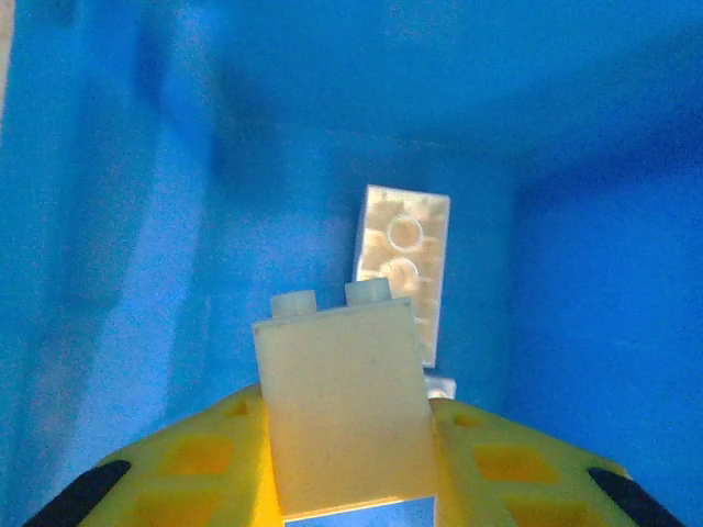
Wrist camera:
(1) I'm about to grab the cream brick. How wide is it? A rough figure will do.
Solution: about 30 mm
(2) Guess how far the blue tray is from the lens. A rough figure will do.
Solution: about 101 mm
